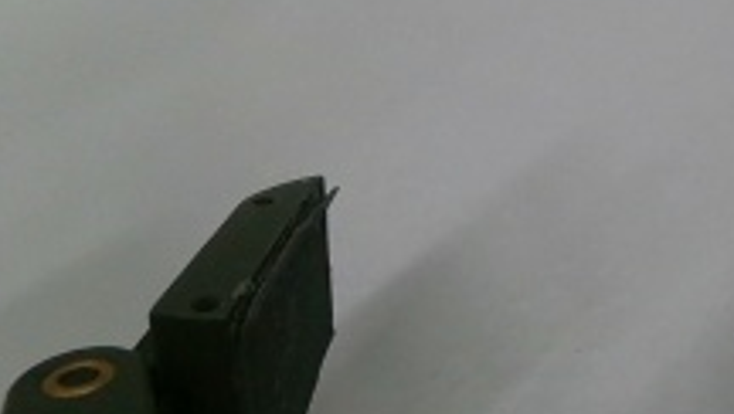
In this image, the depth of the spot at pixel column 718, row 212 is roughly 15 cm.
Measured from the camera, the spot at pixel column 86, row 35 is 16 cm away.
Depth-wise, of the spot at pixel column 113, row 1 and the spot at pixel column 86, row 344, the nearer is the spot at pixel column 86, row 344.
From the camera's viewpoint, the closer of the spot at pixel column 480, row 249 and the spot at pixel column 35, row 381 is the spot at pixel column 35, row 381.
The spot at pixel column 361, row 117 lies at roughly 15 cm from the camera.
